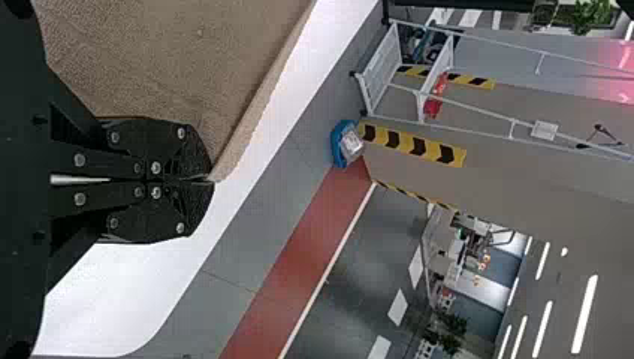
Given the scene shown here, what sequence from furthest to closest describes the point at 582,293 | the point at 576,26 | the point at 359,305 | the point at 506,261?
the point at 506,261
the point at 576,26
the point at 582,293
the point at 359,305

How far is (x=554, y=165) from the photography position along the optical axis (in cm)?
184.9

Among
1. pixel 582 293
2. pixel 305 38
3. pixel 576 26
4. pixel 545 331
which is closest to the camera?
pixel 305 38

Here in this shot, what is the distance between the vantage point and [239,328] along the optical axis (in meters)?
2.021

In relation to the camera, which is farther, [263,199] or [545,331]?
[545,331]

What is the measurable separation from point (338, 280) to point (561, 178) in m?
2.147

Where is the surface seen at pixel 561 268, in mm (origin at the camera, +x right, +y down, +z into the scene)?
(5406, 2040, 7255)

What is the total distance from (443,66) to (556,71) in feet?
2.280

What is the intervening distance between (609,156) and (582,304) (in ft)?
16.302

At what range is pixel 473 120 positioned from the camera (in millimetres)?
2161

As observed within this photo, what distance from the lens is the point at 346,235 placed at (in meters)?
3.038

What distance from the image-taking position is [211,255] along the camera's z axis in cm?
159.1

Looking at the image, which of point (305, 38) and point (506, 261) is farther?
point (506, 261)

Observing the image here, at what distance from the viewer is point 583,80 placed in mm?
1996

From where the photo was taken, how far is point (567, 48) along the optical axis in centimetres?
221.2

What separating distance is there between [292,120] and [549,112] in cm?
217.2

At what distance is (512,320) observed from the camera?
33.848 feet

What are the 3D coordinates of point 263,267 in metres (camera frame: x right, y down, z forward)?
(-0.359, 0.551, 2.010)

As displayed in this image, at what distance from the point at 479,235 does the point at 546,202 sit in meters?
8.642

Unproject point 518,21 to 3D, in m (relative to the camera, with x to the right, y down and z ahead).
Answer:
(4.716, -3.762, 7.729)

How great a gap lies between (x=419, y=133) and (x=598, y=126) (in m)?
0.954

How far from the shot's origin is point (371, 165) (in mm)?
2766

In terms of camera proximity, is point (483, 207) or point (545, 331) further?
point (545, 331)
